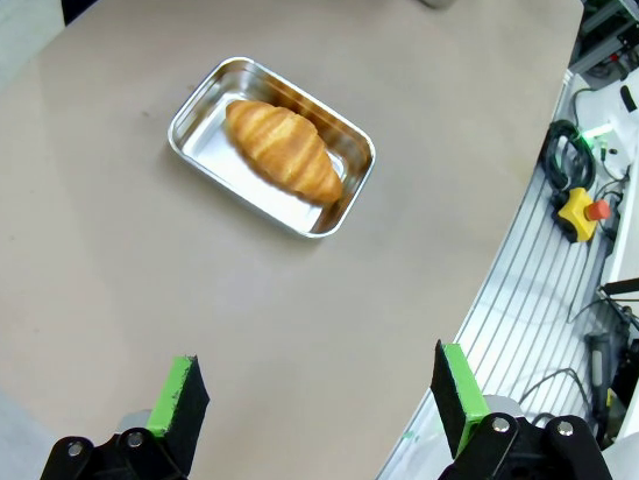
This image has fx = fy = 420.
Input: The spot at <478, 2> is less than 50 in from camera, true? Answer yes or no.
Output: yes
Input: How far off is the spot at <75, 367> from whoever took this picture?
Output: 13.7 in
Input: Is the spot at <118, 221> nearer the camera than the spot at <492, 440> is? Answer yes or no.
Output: no
